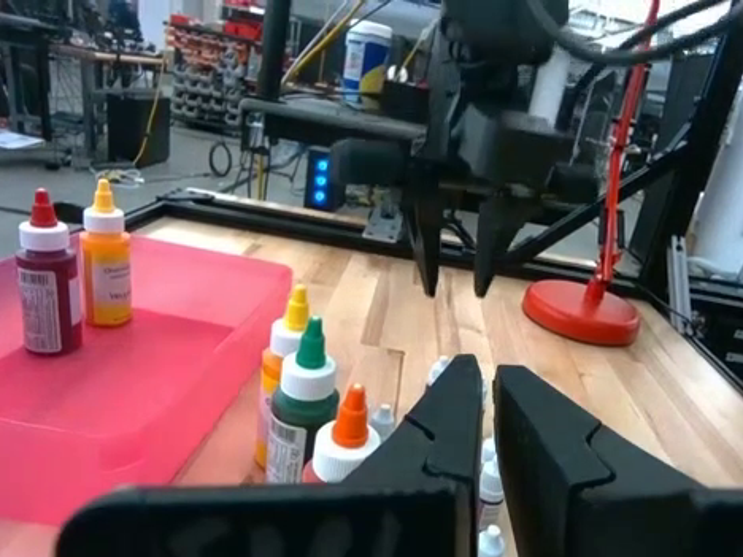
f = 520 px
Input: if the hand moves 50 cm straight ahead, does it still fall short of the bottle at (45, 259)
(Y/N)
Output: N
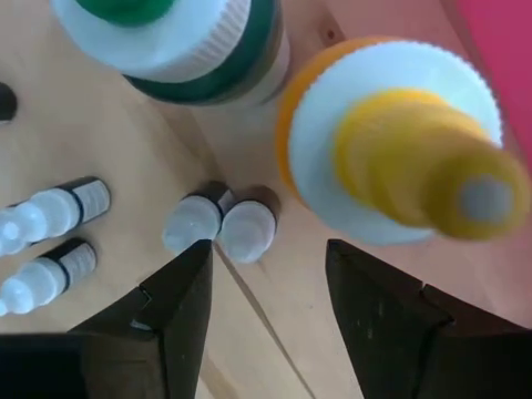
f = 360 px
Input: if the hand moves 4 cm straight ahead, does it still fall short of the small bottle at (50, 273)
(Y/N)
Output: N
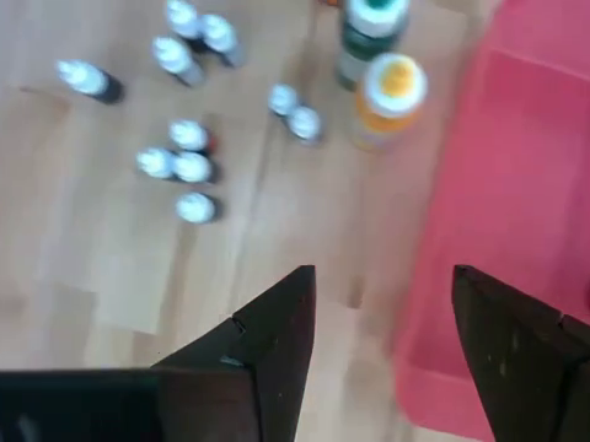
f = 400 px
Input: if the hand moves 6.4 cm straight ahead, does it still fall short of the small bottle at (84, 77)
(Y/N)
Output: Y
